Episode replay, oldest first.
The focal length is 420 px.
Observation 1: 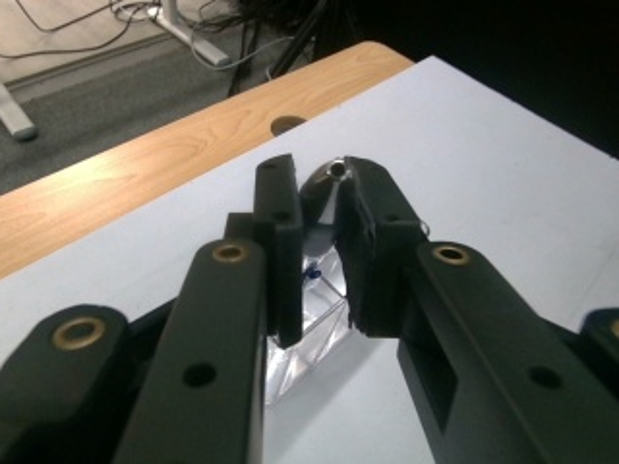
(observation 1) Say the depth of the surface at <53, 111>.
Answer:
About 1.316 m from the camera.
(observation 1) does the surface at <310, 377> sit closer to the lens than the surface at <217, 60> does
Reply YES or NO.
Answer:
YES.
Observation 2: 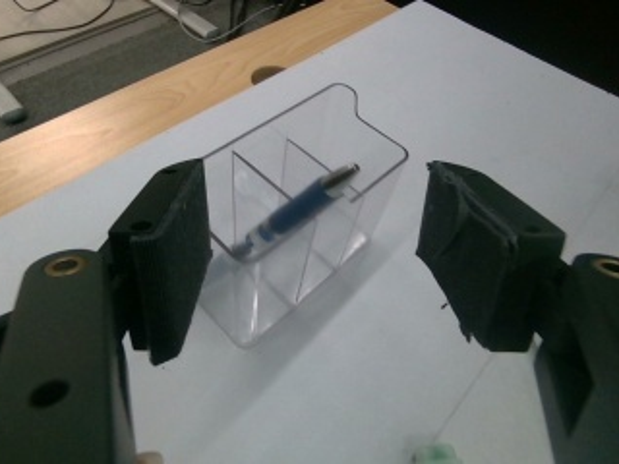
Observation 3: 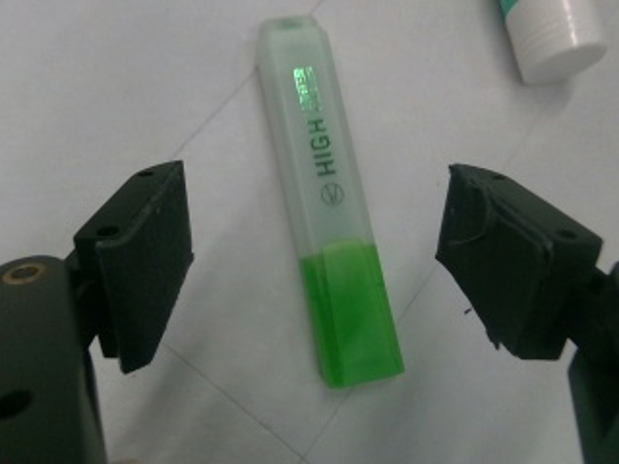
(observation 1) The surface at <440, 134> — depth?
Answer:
Close to 0.472 m.
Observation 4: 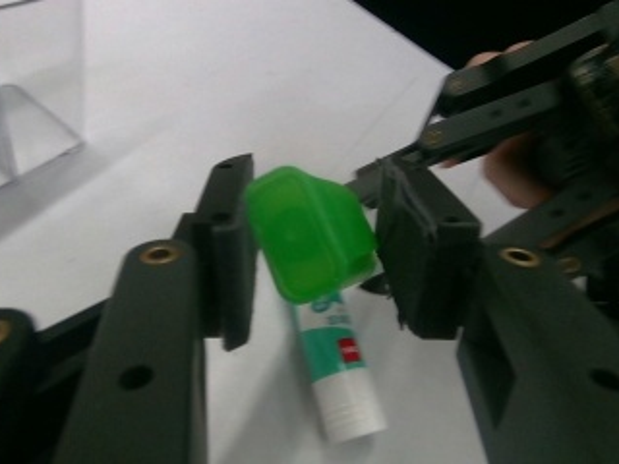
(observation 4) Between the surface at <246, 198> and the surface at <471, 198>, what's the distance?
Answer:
~0.280 m
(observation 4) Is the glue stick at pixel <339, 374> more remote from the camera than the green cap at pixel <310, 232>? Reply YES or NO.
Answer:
YES.
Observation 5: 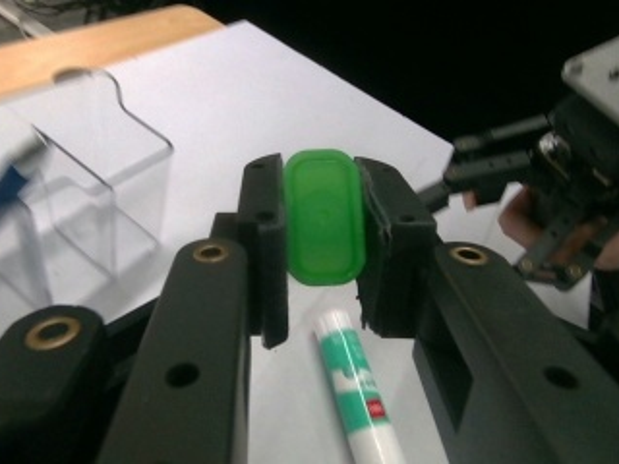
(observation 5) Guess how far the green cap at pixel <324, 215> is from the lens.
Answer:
Estimated at 0.093 m.
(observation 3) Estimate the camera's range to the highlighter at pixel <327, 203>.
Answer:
The highlighter at pixel <327, 203> sits about 0.127 m away.
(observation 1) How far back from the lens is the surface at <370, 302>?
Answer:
0.088 m from the camera.
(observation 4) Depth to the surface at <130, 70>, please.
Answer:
Looks like 0.263 m.
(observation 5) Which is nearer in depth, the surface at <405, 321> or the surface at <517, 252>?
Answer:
The surface at <405, 321> is nearer.
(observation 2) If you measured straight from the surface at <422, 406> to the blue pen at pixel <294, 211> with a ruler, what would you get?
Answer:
Estimated: 0.143 m.
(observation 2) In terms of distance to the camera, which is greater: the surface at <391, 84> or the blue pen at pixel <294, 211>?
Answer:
That would be the surface at <391, 84>.
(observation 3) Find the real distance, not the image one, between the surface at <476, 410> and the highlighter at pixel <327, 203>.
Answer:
Looks like 0.080 m.
